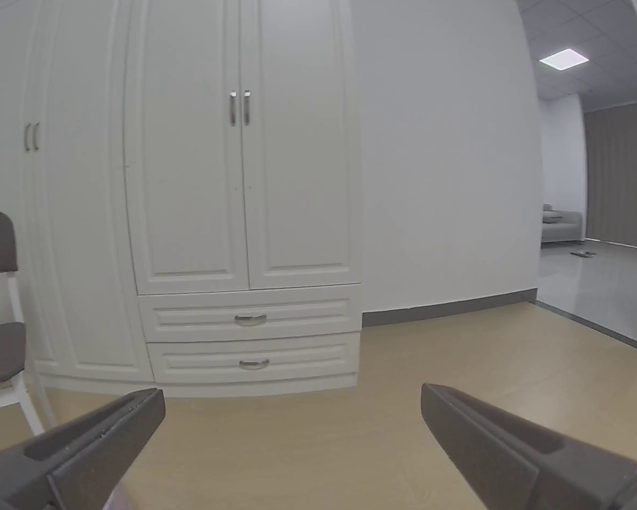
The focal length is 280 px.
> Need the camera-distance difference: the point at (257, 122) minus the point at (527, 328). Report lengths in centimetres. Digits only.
-66.1
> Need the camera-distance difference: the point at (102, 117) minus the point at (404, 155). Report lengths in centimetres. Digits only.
-82.0
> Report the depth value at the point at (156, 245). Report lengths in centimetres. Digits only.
83.8
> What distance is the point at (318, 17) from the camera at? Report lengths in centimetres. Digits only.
80.1
